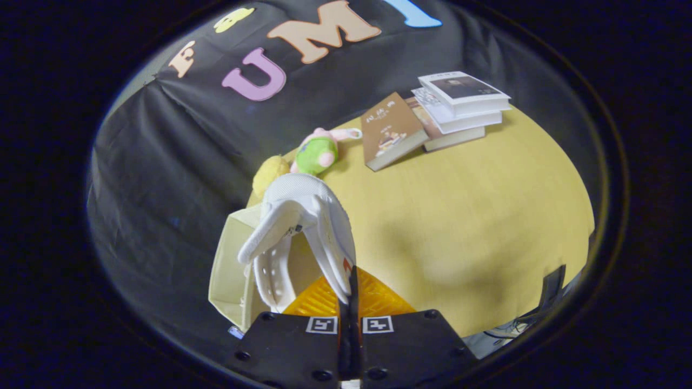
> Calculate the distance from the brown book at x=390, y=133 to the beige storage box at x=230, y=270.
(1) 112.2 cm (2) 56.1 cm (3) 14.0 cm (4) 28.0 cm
2
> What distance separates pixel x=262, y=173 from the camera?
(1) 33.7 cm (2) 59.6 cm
2
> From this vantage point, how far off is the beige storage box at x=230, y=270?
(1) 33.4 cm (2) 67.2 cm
1
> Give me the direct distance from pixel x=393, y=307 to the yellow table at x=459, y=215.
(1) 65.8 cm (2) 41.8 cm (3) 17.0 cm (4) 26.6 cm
4
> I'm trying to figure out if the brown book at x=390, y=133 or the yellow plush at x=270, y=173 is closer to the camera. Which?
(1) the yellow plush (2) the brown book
2
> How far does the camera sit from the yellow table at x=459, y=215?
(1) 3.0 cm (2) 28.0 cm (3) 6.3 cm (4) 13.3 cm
2
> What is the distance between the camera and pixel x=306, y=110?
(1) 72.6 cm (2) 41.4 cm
1
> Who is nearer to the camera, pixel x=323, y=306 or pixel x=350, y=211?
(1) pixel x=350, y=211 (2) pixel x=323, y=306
2
